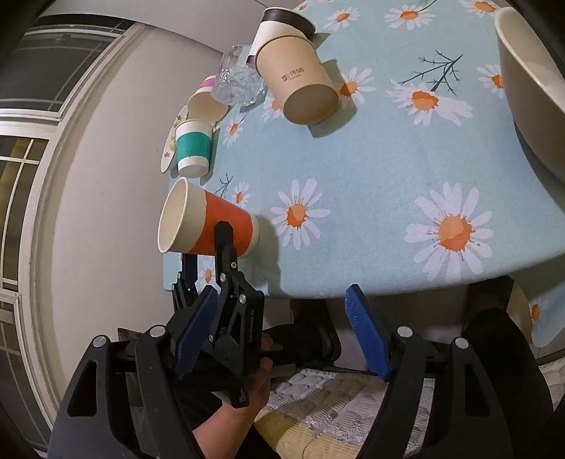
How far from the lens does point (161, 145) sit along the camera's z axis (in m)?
0.832

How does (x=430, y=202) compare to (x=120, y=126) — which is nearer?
(x=430, y=202)

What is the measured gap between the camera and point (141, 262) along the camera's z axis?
696 mm

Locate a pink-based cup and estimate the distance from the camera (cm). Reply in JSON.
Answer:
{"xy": [208, 102], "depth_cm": 32.0}

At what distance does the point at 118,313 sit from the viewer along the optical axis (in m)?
0.584

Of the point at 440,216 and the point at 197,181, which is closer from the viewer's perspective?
the point at 440,216

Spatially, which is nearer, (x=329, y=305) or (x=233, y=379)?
(x=233, y=379)

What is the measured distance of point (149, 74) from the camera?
2.573 ft

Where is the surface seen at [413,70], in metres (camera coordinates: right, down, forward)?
(0.111, -0.136, 0.115)

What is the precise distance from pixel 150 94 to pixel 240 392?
1.250 meters

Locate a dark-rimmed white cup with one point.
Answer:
(282, 25)

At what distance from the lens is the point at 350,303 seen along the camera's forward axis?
10.6 centimetres

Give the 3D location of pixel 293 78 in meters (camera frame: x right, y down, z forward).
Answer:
(0.011, -0.126, 0.143)

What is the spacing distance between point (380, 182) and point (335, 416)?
1.183 ft

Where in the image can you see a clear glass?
(238, 81)

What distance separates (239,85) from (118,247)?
71.4 centimetres

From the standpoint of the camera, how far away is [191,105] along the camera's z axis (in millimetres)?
318

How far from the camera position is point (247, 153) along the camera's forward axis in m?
0.274

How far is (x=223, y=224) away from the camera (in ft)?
0.606

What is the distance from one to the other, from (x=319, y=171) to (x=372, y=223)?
0.069 metres
